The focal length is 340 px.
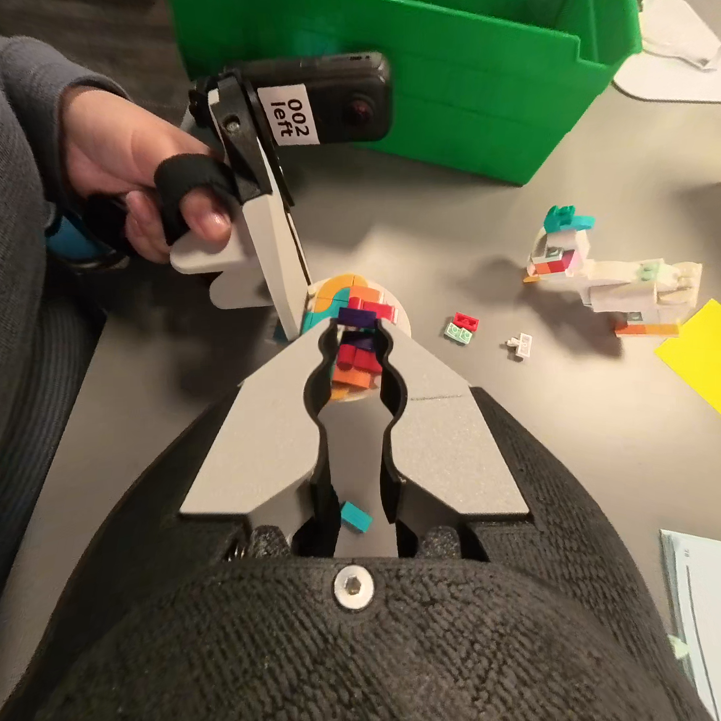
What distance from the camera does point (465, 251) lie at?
254 millimetres

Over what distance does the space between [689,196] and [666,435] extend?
0.756 feet

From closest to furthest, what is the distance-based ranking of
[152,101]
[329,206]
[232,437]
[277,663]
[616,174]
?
[277,663] → [232,437] → [329,206] → [616,174] → [152,101]

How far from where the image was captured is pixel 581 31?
0.259 m

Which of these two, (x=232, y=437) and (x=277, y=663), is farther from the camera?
(x=232, y=437)

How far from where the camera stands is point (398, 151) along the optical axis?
279 millimetres

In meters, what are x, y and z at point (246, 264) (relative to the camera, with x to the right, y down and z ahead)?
(-0.053, -0.045, 0.155)

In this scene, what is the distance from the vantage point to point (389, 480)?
75mm

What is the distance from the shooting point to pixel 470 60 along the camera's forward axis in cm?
20.6

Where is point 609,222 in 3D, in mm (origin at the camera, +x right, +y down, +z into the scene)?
(203, -114, 277)

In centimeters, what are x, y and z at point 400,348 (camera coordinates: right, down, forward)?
(1.3, -0.4, 11.2)

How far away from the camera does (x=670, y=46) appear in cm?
37.0

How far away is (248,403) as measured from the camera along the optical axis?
9.0 cm

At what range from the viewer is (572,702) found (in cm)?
4.1

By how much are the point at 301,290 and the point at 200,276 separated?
111mm

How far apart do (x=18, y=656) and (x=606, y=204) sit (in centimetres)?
46.1

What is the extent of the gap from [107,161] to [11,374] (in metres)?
0.113

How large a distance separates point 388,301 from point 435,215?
140 millimetres

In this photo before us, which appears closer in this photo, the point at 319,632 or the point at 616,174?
the point at 319,632

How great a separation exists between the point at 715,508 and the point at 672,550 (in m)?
0.042

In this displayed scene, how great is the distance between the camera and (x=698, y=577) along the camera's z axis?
18.1cm

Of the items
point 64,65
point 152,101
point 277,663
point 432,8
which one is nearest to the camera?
point 277,663

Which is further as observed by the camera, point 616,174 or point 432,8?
point 616,174
